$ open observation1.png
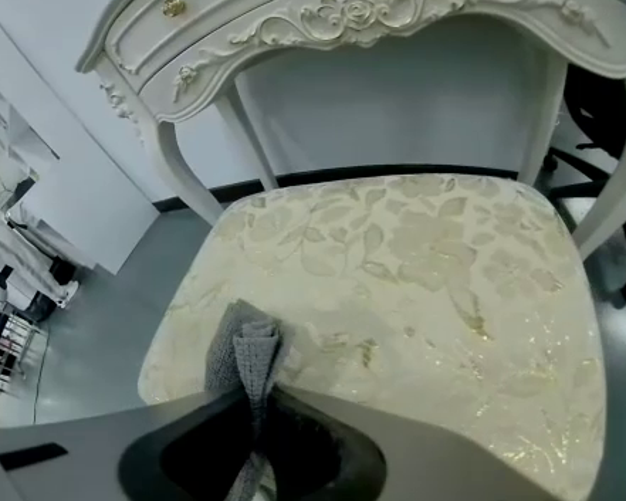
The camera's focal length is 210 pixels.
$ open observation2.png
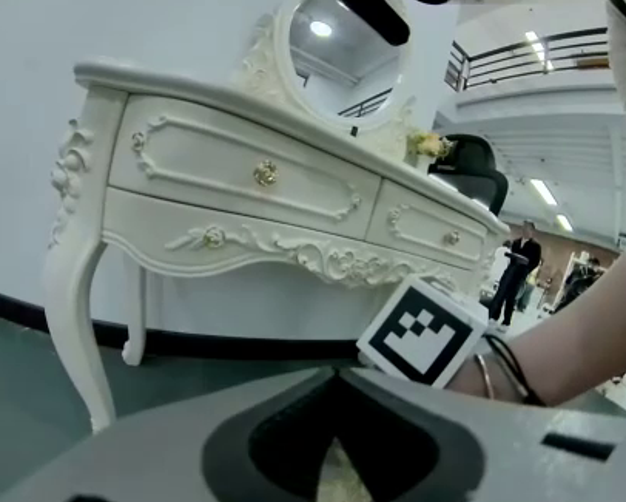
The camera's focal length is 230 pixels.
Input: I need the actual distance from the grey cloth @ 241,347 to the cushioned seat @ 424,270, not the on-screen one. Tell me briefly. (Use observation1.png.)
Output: Just about 113 millimeters.
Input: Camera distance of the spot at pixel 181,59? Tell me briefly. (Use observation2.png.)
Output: Estimated at 530 millimeters.
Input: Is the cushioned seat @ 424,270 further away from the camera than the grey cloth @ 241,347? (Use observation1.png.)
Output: yes
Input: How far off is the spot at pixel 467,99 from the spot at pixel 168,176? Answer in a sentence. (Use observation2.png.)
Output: My estimate is 3787 millimeters.
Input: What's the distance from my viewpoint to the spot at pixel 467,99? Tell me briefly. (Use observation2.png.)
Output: Approximately 2484 millimeters.
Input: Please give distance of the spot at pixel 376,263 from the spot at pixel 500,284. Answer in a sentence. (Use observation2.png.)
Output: They're about 987 millimeters apart.
